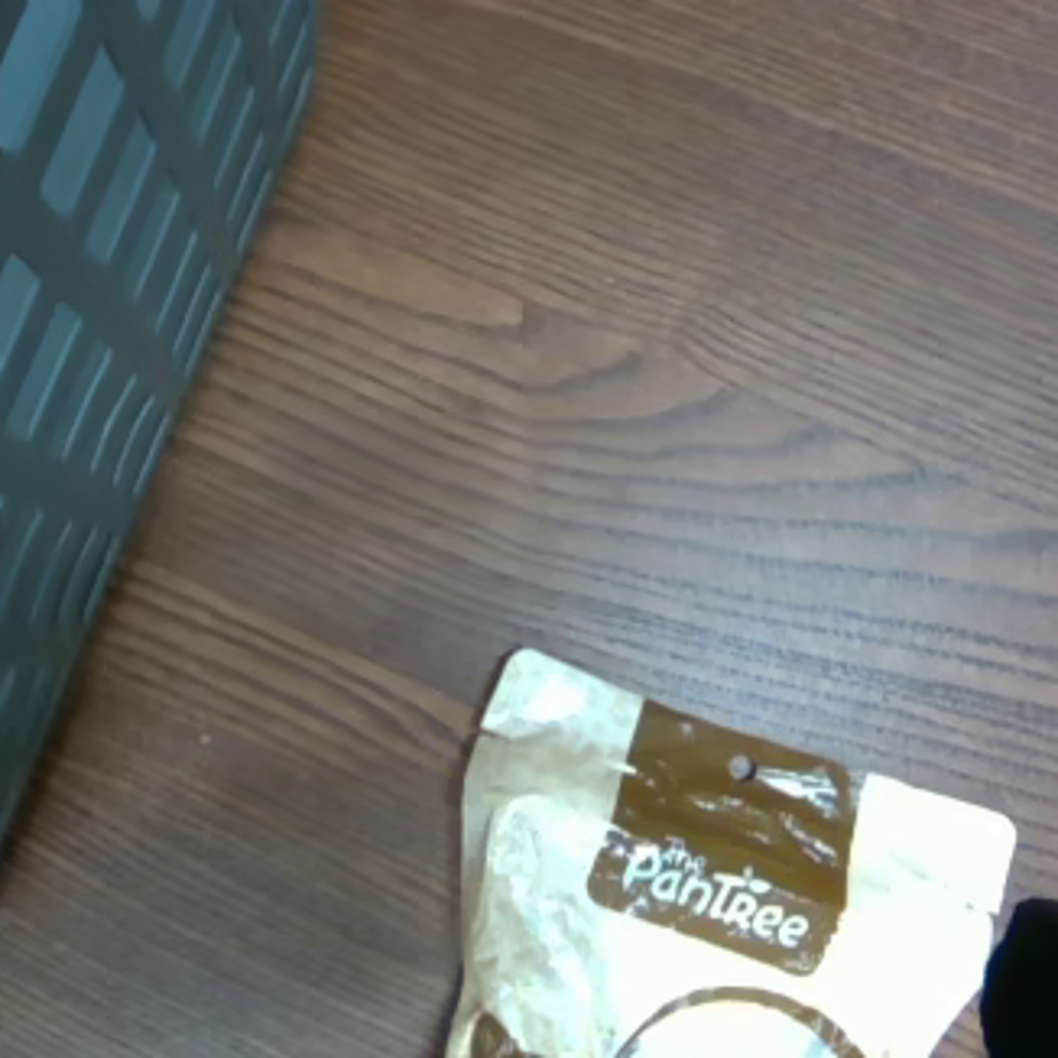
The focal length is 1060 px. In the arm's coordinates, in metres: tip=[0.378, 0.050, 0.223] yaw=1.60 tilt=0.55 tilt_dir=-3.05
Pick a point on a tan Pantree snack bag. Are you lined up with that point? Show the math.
Tan Pantree snack bag: pixel (731, 907)
Where the gripper would land: (445, 770)
Offset right in the picture ≈ 0.082 m
Offset up in the picture ≈ -0.036 m
Picture right, in the arm's axes = (cos(yaw), sin(yaw)) = (cos(1.60), sin(1.60)) = (-0.029, 1.000)
Picture up, in the arm's axes = (-sin(yaw), cos(yaw)) = (-1.000, -0.029)
Move = offset right × picture right + offset up × picture up = 0.082 × (-0.029, 1.000) + (-0.036) × (-1.000, -0.029) = (0.034, 0.083) m
New position = tip + move = (0.378, 0.050) + (0.034, 0.083) = (0.412, 0.133) m
Length of the move = √(0.034² + 0.083²) = 0.090 m
Lined up (within 0.02 m)? 0.090 ≥ 0.02, so no
